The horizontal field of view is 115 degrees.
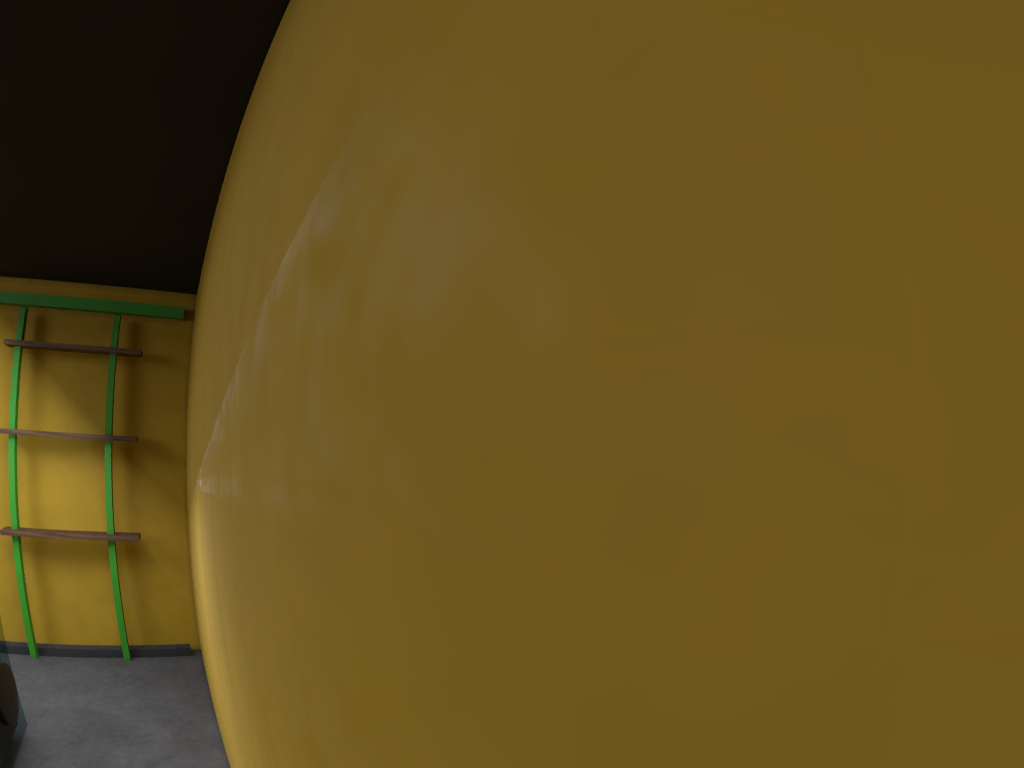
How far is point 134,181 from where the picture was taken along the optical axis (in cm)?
192.3

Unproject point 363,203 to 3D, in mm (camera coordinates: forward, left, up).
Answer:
(225, 71, 86)

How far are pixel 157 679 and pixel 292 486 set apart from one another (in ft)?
13.972

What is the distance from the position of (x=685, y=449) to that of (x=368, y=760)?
23.2 centimetres

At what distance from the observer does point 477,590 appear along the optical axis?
0.129 metres

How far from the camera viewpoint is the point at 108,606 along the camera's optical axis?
121.55 inches

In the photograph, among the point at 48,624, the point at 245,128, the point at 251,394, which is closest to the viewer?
the point at 251,394

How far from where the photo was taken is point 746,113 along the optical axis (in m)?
0.074

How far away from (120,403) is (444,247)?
15.170ft

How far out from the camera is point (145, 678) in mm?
2762

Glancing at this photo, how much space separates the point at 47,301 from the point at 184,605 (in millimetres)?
2875

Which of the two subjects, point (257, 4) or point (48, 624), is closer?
point (257, 4)

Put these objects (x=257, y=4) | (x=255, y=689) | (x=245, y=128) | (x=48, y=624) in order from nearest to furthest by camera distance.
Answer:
(x=255, y=689)
(x=257, y=4)
(x=245, y=128)
(x=48, y=624)

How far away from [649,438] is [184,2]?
175.5cm

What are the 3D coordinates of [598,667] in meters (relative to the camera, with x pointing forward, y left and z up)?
(0.093, -0.018, -0.059)

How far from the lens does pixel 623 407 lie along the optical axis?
95 mm

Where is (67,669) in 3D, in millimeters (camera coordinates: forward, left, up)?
(2465, 3532, -2268)

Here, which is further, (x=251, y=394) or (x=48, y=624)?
(x=48, y=624)

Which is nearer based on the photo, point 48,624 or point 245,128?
point 245,128

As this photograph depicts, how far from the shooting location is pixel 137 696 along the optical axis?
2.475m

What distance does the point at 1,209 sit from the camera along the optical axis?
1.778 m

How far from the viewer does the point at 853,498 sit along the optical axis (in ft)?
0.193

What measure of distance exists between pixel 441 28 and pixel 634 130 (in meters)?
0.140
